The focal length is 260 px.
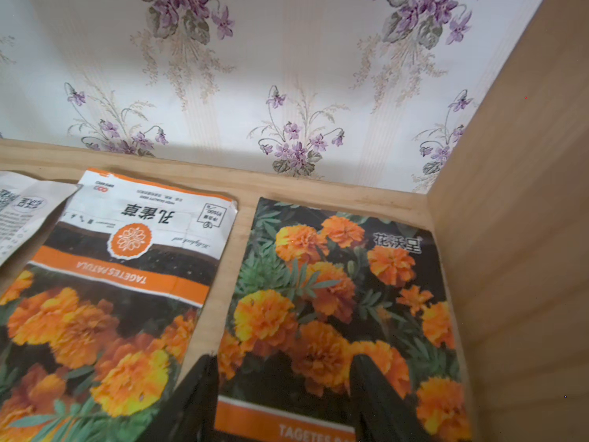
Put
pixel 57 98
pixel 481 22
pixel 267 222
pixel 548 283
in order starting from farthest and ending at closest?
pixel 57 98
pixel 481 22
pixel 267 222
pixel 548 283

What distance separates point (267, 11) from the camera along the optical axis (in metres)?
0.249

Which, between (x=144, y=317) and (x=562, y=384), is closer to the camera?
(x=562, y=384)

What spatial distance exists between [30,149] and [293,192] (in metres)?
0.217

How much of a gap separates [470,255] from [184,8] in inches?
11.80

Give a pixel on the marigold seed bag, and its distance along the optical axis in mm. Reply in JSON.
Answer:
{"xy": [332, 309], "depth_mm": 140}

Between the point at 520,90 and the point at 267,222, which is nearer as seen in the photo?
the point at 520,90

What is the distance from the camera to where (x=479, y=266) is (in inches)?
5.17

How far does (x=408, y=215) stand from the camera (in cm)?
18.5

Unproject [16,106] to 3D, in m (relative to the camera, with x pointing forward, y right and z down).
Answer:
(0.298, -0.337, -0.129)

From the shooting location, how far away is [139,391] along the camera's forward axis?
4.43 inches

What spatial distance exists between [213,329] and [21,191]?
16.6 cm

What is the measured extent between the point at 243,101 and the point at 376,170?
0.696ft

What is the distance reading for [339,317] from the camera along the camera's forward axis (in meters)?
0.137

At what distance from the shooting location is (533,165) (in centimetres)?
10.7

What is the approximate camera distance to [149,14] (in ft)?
0.801

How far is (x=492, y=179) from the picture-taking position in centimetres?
12.9

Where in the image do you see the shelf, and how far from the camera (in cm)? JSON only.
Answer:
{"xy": [554, 227], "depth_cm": 9.6}

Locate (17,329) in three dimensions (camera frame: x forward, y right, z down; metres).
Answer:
(0.119, -0.133, 0.049)
